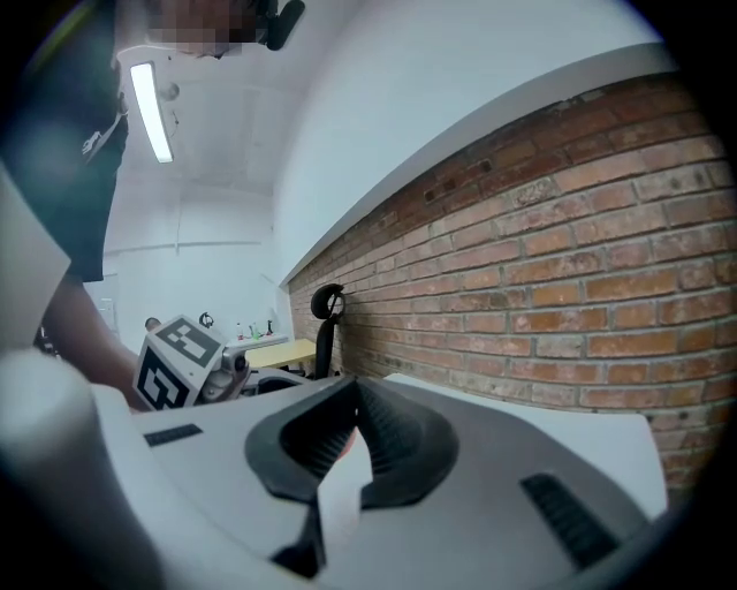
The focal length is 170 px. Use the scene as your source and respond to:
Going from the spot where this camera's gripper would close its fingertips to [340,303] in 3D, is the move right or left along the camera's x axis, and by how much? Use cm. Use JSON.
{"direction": "left", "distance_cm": 11.6}

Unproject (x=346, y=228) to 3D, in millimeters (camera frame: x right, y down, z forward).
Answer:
(-86, -314, 808)

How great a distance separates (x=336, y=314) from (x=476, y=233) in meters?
0.69

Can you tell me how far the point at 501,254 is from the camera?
0.35m

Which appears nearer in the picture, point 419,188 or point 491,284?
point 491,284

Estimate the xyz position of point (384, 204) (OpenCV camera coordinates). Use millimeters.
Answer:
(82, -364, 662)

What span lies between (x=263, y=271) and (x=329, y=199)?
1.83 metres

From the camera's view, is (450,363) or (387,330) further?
(387,330)

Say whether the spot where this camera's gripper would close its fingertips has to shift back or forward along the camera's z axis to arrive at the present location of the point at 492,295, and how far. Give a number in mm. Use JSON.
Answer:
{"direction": "forward", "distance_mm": 273}

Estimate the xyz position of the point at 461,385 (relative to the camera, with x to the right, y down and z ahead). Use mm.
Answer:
(294, 278, 451)

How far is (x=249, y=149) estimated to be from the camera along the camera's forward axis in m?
1.52

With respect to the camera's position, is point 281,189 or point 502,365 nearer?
point 502,365

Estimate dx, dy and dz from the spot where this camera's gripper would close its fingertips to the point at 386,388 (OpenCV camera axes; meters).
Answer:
(0.020, 0.001, -0.016)

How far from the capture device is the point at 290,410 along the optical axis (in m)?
0.07

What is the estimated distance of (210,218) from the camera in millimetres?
1737

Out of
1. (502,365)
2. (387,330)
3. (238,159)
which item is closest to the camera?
(502,365)

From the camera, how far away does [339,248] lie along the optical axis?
3.286 ft

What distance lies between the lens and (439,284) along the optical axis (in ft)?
1.66

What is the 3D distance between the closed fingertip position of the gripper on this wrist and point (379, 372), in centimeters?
74.3

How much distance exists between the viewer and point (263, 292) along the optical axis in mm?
2090

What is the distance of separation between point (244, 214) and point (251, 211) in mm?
116

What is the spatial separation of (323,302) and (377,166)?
0.56 m

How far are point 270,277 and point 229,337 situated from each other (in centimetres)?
91.7

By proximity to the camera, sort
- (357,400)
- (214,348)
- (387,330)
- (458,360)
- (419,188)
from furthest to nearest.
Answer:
(387,330)
(419,188)
(458,360)
(214,348)
(357,400)

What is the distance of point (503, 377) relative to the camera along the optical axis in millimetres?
351

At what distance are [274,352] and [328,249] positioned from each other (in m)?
0.91

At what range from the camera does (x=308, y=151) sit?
3.176 feet
